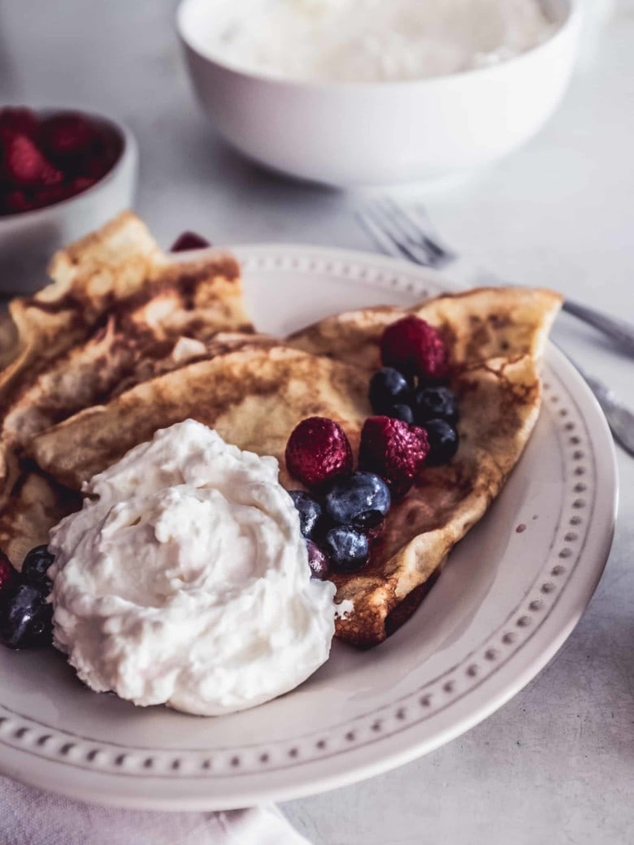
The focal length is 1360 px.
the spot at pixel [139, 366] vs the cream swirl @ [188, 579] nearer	the cream swirl @ [188, 579]
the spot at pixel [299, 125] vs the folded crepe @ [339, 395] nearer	the folded crepe @ [339, 395]
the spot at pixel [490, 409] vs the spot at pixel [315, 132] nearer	the spot at pixel [490, 409]
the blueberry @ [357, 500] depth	334 millimetres
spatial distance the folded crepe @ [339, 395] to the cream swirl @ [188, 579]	88 millimetres
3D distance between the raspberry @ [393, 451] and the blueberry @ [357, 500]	19 millimetres
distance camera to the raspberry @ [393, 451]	345 millimetres
